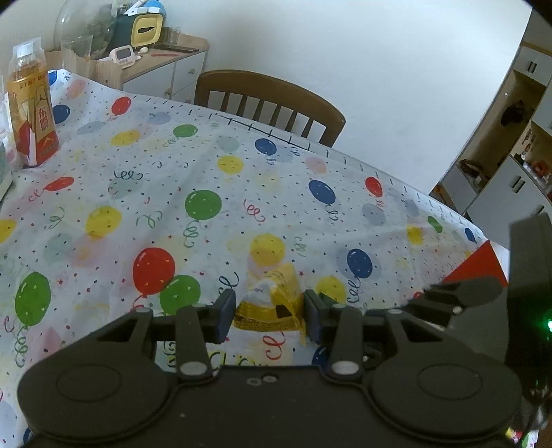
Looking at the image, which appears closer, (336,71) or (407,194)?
(407,194)

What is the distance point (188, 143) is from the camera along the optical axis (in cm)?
35.6

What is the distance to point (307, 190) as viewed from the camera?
0.36m

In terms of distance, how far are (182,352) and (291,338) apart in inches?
6.41

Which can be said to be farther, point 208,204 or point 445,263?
point 445,263

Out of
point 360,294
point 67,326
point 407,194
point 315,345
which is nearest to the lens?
point 67,326

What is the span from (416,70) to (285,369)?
1170mm

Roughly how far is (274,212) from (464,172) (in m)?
2.85

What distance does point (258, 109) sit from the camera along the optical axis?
0.72 meters

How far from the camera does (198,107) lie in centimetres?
43.6

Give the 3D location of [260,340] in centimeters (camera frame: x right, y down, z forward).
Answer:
(-0.9, 8.9, 20.4)

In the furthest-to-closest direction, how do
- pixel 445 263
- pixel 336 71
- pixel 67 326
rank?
pixel 336 71, pixel 445 263, pixel 67 326

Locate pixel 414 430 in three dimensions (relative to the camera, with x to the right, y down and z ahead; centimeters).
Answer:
(3.0, 4.1, 3.6)

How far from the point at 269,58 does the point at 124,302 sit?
1020 millimetres

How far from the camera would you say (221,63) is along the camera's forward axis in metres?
0.88

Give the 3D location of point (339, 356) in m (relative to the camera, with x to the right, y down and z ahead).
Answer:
(0.019, 0.034, 0.065)

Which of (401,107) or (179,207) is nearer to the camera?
(179,207)

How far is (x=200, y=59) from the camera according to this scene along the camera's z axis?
80.4cm

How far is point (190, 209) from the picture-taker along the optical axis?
0.28 metres

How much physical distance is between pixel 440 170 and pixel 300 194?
113.9 cm

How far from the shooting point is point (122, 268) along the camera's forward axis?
203 mm

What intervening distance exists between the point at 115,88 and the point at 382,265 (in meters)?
0.61

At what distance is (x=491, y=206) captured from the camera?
1685 mm
